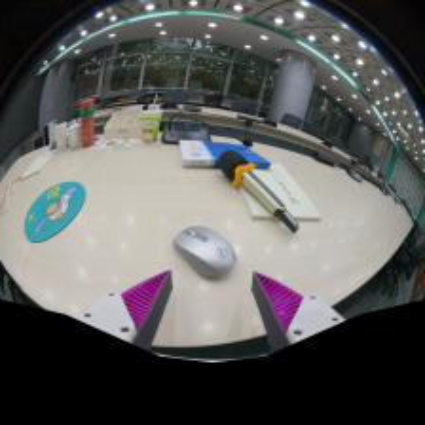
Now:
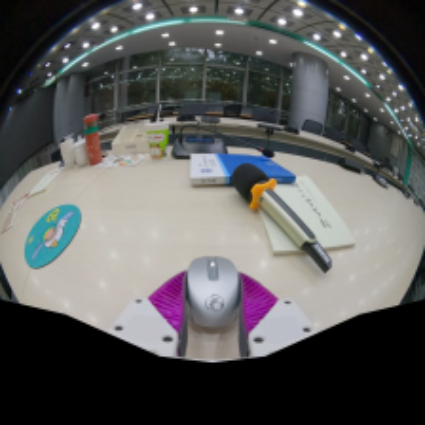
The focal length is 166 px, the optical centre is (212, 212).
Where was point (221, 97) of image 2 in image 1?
[201, 86]
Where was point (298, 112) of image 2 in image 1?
[279, 106]
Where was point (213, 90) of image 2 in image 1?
[195, 78]
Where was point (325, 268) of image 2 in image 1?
[293, 229]
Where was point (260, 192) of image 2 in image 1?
[242, 172]
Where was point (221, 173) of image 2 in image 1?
[208, 157]
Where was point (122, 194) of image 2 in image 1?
[122, 172]
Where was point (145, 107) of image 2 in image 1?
[126, 93]
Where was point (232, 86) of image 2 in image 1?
[215, 76]
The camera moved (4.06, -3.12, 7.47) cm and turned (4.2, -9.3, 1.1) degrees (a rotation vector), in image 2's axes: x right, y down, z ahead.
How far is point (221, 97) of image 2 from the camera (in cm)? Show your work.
In image 1: (201, 86)
Lens distortion: too large to triangulate
Estimated depth ≈ 422.7 cm
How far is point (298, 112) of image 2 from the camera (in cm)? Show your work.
In image 1: (279, 106)
Lens distortion: too large to triangulate
Estimated depth ≈ 293.3 cm
